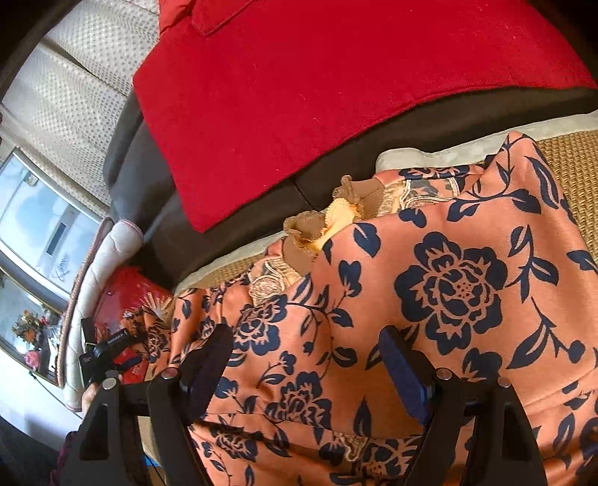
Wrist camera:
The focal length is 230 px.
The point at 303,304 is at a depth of 213mm.
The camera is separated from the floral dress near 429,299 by 114mm.
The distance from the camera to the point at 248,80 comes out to 249mm.
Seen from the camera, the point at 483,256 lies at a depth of 115mm.
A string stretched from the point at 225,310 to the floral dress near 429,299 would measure 255mm.
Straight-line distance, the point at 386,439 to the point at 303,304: 140mm.
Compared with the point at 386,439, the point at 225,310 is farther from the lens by 201mm.
